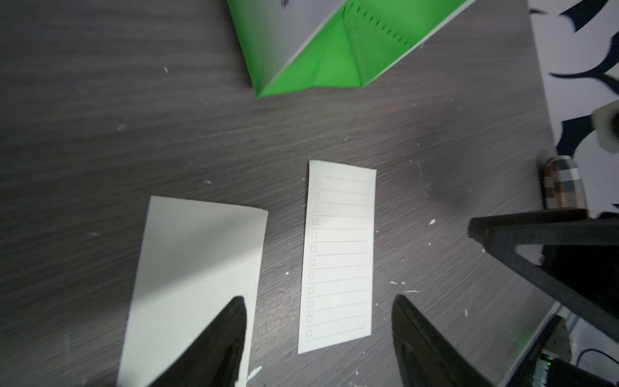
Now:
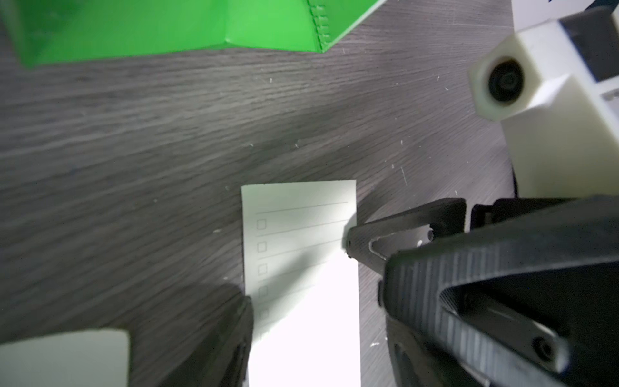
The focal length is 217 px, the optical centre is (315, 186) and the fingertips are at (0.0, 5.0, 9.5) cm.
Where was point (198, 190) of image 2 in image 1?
[297, 156]
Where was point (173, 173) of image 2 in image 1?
[287, 146]
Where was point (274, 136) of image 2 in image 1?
[334, 133]
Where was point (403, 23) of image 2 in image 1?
[425, 63]
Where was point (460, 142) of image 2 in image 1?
[474, 149]
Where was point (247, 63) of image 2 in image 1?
[322, 94]
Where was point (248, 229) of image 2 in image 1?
[311, 183]
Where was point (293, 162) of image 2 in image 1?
[343, 148]
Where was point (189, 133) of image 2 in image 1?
[294, 128]
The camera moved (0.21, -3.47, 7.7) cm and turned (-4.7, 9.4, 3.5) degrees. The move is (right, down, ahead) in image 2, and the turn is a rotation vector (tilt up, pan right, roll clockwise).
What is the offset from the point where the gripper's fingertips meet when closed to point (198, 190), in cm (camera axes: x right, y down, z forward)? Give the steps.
In image 1: (297, 156)
Lens distortion: small
With the camera's turn undone = (297, 156) rotated by (4.7, -9.4, -3.5) degrees = (257, 139)
Shift in x = 257 - 198 = 59 px
Pixels from centre = 257 - 315 = -58 px
Depth = (focal length × move right - pixels from centre × move ahead) / shift = (217 × 0.21 - (-58) × 7.7) / 59 = (45.57 - (-446.6)) / 59 = 492.17 / 59 = 8.3 cm
Right of the camera = (x - centre x) × depth / focal length = (198 - 315) × 8.3 / 217 = -4.5 cm
Down from the camera = (y - centre y) × depth / focal length = (190 - 186) × 8.3 / 217 = 0.2 cm
From the fingertips = (right, down, depth) - fingertips = (-4.5, 0.2, 8.3) - (0.0, 5.0, 9.5) = (-4.5, -4.8, -1.2) cm
If I closed now, would that point be between the fingertips? no
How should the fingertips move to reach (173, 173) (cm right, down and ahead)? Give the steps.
In image 1: (287, 146)
Lens distortion: small
With the camera's turn undone = (287, 146) rotated by (4.7, -9.4, -3.5) degrees = (246, 128)
Shift in x = 246 - 173 = 73 px
Pixels from centre = 246 - 315 = -69 px
Depth = (focal length × move right - pixels from centre × move ahead) / shift = (217 × 0.21 - (-69) × 7.7) / 73 = (45.57 - (-531.3)) / 73 = 576.87 / 73 = 7.9 cm
Right of the camera = (x - centre x) × depth / focal length = (173 - 315) × 7.9 / 217 = -5.2 cm
Down from the camera = (y - centre y) × depth / focal length = (173 - 186) × 7.9 / 217 = -0.5 cm
From the fingertips = (right, down, depth) - fingertips = (-5.2, -0.5, 7.9) - (0.0, 5.0, 9.5) = (-5.2, -5.5, -1.6) cm
If I closed now, would that point be between the fingertips? no
